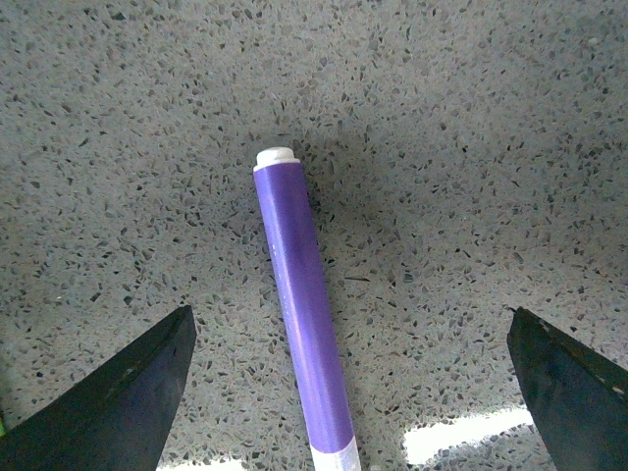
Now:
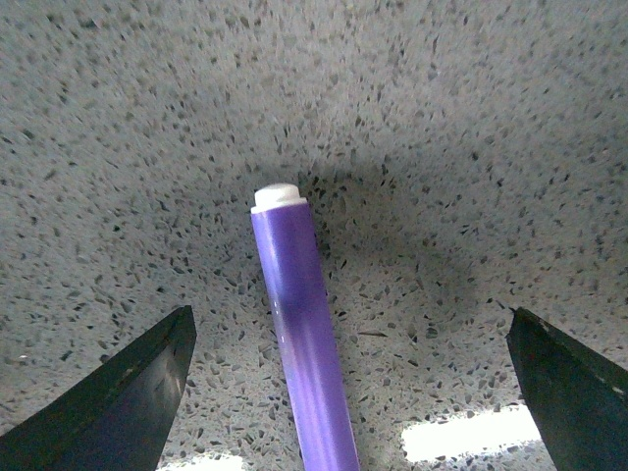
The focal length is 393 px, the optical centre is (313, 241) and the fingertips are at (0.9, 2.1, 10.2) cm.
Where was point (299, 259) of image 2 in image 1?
[296, 217]
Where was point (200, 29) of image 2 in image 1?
[211, 20]
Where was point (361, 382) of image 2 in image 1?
[348, 320]
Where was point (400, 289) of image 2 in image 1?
[381, 240]
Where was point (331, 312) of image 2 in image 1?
[321, 260]
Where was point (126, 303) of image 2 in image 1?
[146, 252]
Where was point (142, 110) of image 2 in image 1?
[162, 87]
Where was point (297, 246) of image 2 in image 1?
[294, 206]
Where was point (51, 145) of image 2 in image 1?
[85, 117]
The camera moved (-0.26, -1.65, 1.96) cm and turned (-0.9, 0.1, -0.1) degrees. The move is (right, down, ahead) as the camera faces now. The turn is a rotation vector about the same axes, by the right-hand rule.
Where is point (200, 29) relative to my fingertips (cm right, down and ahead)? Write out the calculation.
Same point in image 1: (211, 20)
Lens distortion: small, but the parallax is too slight for a reliable depth
Estimated depth ≈ 10.8 cm
Right of the camera = (x − centre x) × depth ÷ focal length = (200 − 313) × 10.8 ÷ 393 = -3.1 cm
Down from the camera = (y − centre y) × depth ÷ focal length = (29 − 241) × 10.8 ÷ 393 = -5.8 cm
Offset = (right, down, depth) − fingertips = (-3.1, -5.8, 10.8) − (0.9, 2.1, 10.2) = (-4.0, -7.9, 0.6) cm
Between the fingers? no
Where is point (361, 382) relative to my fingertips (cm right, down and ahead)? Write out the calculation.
Same point in image 1: (348, 320)
Lens distortion: small
Without the rotation = (348, 320) rotated by (0.9, -0.1, 0.1) degrees = (347, 314)
Parallax in y = 314 − 382 = -68 px
Pixels from centre = 314 − 241 = 73 px
Depth = (focal length × move down − pixels from centre × move ahead) ÷ parallax = (393 × (-1.65) − 73 × 1.96) ÷ (-68) = (-648.45 − 143.08) ÷ (-68) = -791.53 ÷ (-68) = 11.6 cm
Right of the camera = (x − centre x) × depth ÷ focal length = (361 − 313) × 11.6 ÷ 393 = 1.4 cm
Down from the camera = (y − centre y) × depth ÷ focal length = (382 − 241) × 11.6 ÷ 393 = 4.2 cm
Offset = (right, down, depth) − fingertips = (1.4, 4.2, 11.6) − (0.9, 2.1, 10.2) = (0.5, 2.1, 1.4) cm
Between the fingers? no
